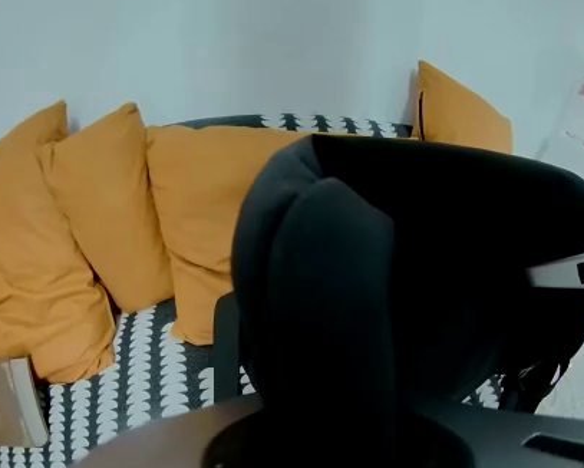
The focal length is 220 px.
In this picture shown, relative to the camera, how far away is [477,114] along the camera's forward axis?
0.382 metres

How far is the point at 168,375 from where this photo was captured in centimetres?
28.3

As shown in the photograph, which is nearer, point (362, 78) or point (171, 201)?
point (171, 201)

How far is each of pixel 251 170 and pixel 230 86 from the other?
21.4cm

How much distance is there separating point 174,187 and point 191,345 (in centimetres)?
25.4

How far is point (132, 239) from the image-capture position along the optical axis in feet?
1.070

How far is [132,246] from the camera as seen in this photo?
32.9 centimetres

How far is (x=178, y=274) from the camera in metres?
0.347

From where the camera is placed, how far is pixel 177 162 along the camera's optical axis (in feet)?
1.022

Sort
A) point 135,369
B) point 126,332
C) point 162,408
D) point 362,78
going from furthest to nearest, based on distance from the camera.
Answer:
point 362,78 → point 126,332 → point 135,369 → point 162,408

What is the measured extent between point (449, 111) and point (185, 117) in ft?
1.771

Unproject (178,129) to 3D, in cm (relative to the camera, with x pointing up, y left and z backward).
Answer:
(16.5, 17.7, -31.9)

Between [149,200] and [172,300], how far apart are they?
20.1 cm

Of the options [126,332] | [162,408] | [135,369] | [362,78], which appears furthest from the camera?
[362,78]

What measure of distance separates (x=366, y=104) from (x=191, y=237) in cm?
46.0

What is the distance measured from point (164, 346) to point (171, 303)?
9.4 cm

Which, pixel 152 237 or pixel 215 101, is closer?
pixel 152 237

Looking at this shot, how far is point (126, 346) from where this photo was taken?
32.2 cm

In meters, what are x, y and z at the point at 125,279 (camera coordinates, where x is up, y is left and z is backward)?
(-0.068, 0.300, -0.342)

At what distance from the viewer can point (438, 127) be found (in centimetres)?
39.5

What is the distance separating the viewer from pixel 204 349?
1.047 ft

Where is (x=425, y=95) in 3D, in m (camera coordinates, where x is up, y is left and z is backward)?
(0.326, -0.282, -0.404)

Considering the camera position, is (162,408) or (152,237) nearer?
(162,408)
